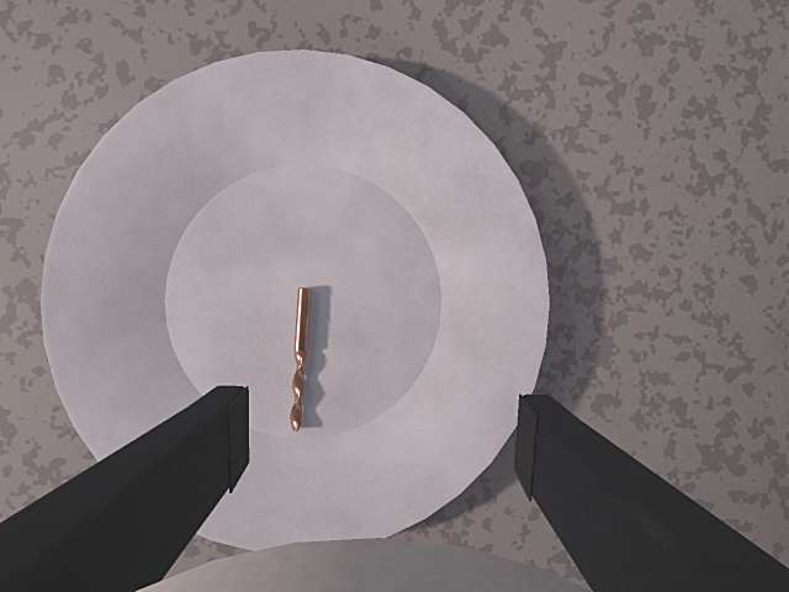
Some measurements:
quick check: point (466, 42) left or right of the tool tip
Right, judging by the image.
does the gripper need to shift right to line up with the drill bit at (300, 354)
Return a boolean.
false
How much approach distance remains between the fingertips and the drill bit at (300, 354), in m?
0.115 metres from the fingertips.
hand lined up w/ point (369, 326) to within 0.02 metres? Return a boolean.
true
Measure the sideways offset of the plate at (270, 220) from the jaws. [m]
0.060 metres left, roughly.
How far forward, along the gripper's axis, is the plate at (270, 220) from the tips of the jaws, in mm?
About 130 millimetres.
